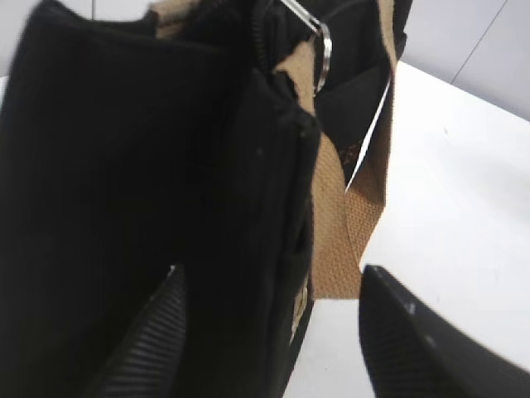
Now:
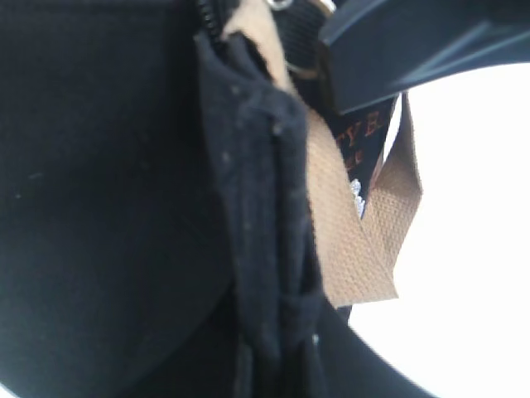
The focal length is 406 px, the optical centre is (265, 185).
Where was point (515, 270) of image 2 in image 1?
[458, 301]
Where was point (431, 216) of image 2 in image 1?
[387, 251]
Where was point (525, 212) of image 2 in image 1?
[466, 252]
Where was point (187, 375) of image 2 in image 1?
on the gripper
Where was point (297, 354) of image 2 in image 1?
on the gripper
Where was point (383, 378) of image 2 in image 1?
on the gripper
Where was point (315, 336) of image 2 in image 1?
on the gripper
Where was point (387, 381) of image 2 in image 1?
on the gripper
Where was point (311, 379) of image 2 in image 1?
on the gripper
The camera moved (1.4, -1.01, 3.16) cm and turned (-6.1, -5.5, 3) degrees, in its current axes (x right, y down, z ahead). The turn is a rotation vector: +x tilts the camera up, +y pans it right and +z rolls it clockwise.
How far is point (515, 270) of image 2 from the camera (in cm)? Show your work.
In image 1: (458, 301)
Lens distortion: small
Corrected for the turn = (458, 301) rotated by (6.1, 5.5, -3) degrees = (508, 249)
Shift in y = 249 - 270 = -21 px
Pixels from centre = 249 - 185 = 64 px
Depth = (focal length × move down - pixels from centre × move ahead) / shift = (406 × (-1.01) - 64 × 3.16) / (-21) = (-410.06 - 202.24) / (-21) = -612.3 / (-21) = 29.2 cm
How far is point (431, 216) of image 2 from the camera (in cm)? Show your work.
In image 1: (387, 251)
Lens distortion: small
Corrected for the turn = (387, 251) rotated by (6.1, 5.5, -3) degrees = (432, 201)
Shift in y = 201 - 216 = -15 px
Pixels from centre = 201 - 185 = 16 px
Depth = (focal length × move down - pixels from centre × move ahead) / shift = (406 × (-1.01) - 16 × 3.16) / (-15) = (-410.06 - 50.56) / (-15) = -460.62 / (-15) = 30.7 cm
